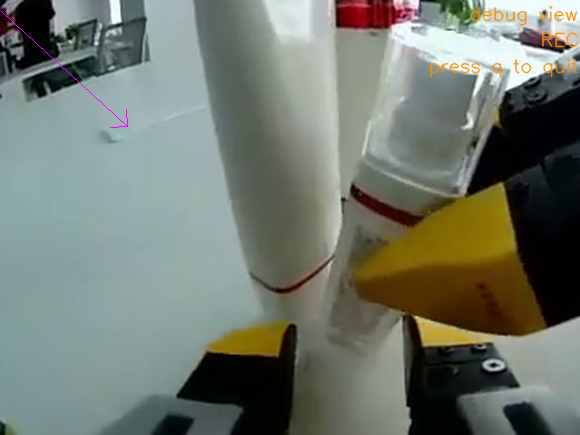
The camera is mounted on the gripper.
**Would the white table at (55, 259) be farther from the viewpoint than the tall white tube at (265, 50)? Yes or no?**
yes

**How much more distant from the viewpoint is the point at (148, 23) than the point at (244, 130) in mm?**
Roughly 2080 millimetres.

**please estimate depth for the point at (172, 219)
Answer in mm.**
The camera is 224 millimetres from the point at (172, 219).

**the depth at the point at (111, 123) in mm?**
Roughly 414 millimetres from the viewpoint.

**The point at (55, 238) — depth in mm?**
About 212 millimetres.

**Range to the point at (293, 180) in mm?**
It's roughly 96 millimetres from the lens.

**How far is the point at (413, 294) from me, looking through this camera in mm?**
The point at (413, 294) sits about 66 millimetres away.

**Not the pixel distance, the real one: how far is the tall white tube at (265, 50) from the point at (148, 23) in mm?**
The distance is about 2772 millimetres.

